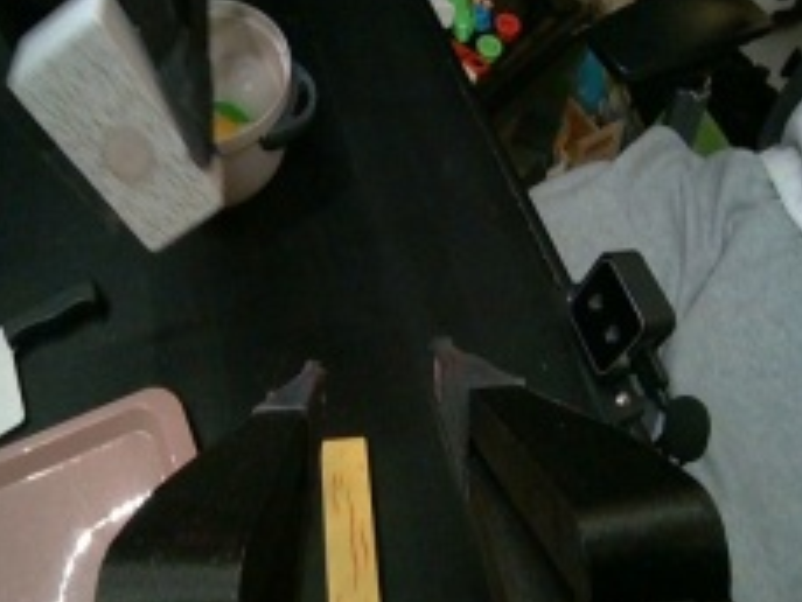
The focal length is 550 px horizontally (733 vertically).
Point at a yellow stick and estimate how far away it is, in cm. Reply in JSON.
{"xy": [348, 533], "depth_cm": 28.3}
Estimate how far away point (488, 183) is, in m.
0.41
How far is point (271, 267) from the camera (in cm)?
37.1
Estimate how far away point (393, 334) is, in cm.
35.3
